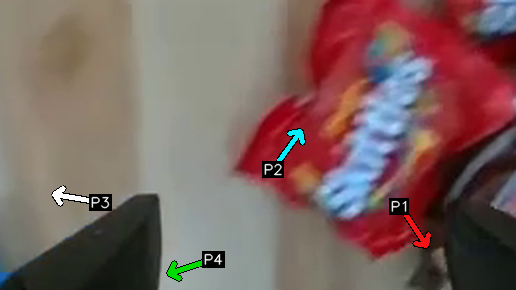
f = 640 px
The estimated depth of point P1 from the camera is 0.211 metres.
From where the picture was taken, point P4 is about 0.214 metres away.
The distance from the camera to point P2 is 0.189 metres.
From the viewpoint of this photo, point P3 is 0.194 metres away.
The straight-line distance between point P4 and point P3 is 0.047 metres.
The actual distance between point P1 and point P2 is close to 0.060 metres.
